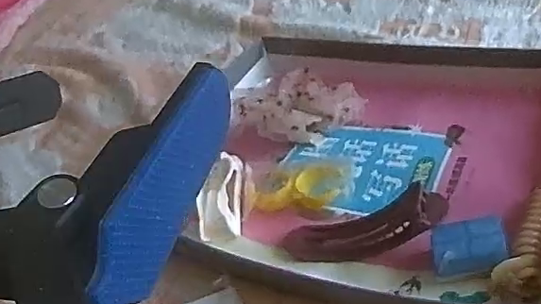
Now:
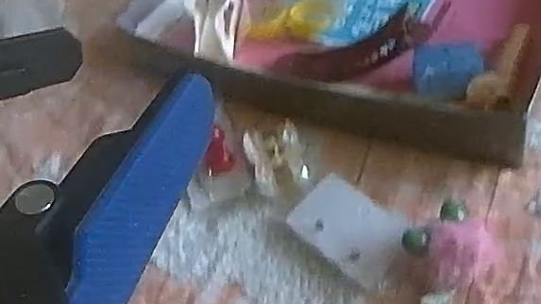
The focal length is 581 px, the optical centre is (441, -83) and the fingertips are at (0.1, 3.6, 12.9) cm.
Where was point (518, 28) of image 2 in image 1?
[540, 194]
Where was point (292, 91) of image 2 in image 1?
[306, 280]
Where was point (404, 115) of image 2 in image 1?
out of view
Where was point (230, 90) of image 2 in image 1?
[242, 273]
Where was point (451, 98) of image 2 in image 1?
[474, 277]
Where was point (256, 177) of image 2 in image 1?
out of view
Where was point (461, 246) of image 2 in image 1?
out of view
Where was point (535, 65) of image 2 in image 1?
out of view
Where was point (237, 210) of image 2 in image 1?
out of view
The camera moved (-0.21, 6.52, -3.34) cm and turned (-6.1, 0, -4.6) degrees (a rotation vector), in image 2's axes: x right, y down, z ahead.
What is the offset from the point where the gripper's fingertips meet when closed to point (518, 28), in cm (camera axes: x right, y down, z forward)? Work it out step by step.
Match in image 1: (540, 194)
Lens distortion: too large to triangulate
Depth by eye ≈ 37.4 cm
Right of the camera ≈ 5.0 cm
Down from the camera ≈ 7.3 cm
From the fingertips = (right, down, depth) - fingertips = (5.0, 7.3, 37.4) - (0.1, 3.6, 12.9) = (4.9, 3.7, 24.5) cm
If I closed now, would that point be between the fingertips? no
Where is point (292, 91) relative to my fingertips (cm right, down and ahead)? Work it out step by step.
Match in image 1: (306, 280)
Lens distortion: too large to triangulate
Depth by eye ≈ 32.3 cm
Right of the camera ≈ -8.8 cm
Down from the camera ≈ 10.2 cm
From the fingertips = (right, down, depth) - fingertips = (-8.8, 10.2, 32.3) - (0.1, 3.6, 12.9) = (-8.9, 6.6, 19.4) cm
If I closed now, would that point be between the fingertips? no
